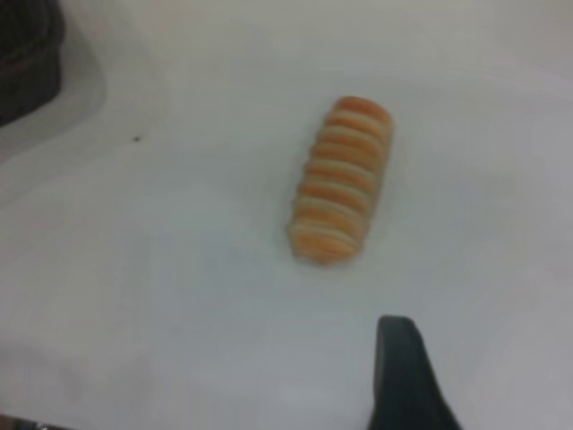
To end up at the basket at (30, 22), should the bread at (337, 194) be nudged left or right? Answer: left
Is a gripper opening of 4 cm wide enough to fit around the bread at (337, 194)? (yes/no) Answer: no
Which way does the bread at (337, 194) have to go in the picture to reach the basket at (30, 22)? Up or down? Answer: up
